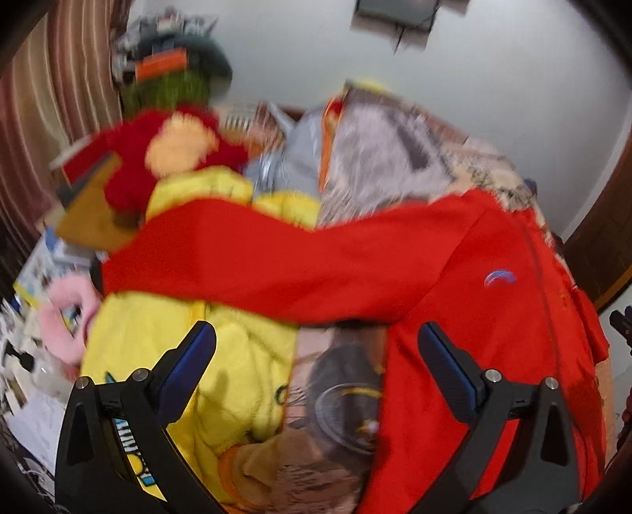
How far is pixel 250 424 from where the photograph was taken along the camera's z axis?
0.503 ft

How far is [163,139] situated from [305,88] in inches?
46.43

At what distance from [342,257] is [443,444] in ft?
0.716

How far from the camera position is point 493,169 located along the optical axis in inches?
19.85

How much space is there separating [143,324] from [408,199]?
0.425m

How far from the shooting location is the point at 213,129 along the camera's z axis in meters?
0.388

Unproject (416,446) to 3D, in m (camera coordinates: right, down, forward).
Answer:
(0.090, 0.172, 0.154)

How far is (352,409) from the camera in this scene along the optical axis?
17.6 cm

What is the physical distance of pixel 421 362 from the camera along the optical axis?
0.217 m

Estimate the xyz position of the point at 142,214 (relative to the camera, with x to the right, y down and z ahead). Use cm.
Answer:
(-29.5, -6.9, 32.9)

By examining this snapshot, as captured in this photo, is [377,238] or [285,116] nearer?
[377,238]

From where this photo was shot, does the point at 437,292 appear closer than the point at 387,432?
No

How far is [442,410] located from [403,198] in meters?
0.344

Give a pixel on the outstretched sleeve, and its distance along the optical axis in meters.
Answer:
[236,260], 0.221 meters

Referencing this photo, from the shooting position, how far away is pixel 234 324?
192mm

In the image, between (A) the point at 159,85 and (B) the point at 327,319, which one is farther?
(A) the point at 159,85

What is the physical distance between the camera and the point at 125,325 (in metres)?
0.167

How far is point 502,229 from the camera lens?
330 millimetres
